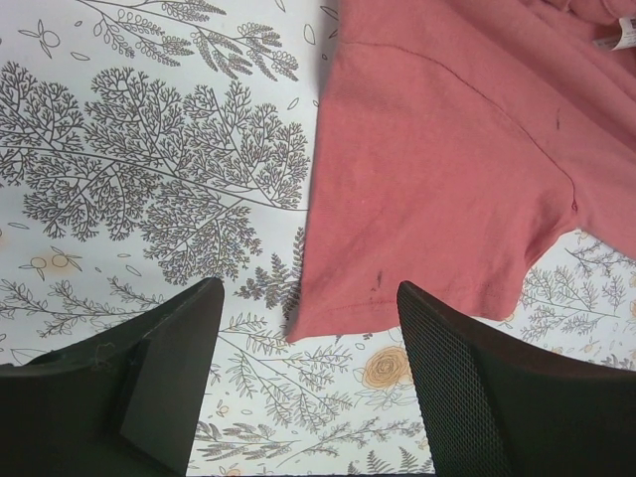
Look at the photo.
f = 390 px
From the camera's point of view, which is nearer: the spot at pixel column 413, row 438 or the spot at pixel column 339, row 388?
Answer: the spot at pixel column 339, row 388
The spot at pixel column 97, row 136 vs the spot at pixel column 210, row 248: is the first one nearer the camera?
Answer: yes
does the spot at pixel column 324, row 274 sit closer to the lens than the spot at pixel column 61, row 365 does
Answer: no
